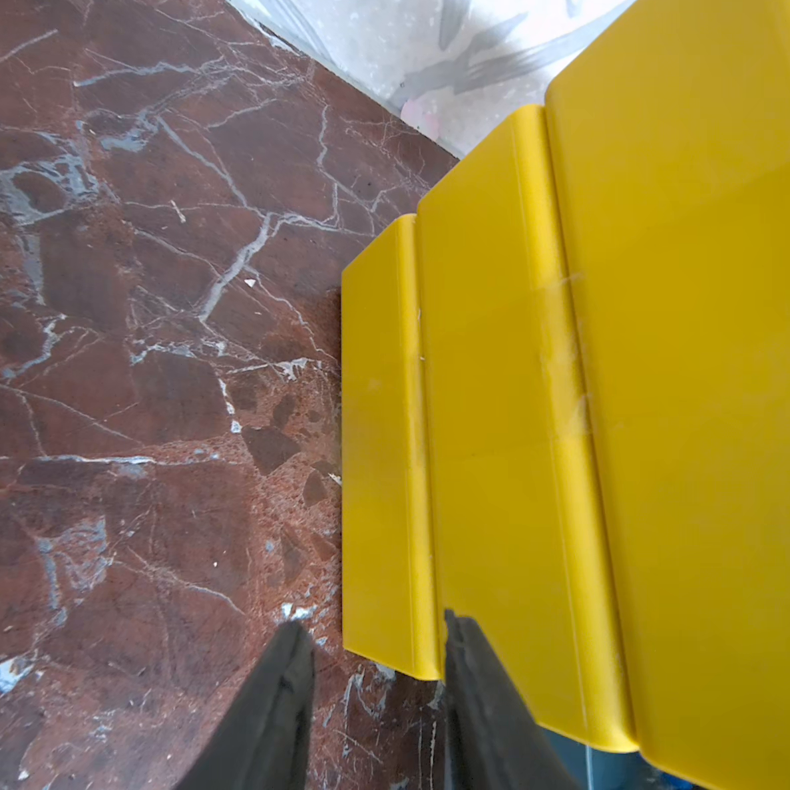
The direction the yellow plastic drawer at (520, 550) must move sideways to be horizontally centred in the image is left.
From the camera's view, relative to the yellow plastic drawer at (520, 550), the yellow box at (387, 583) is on the left.
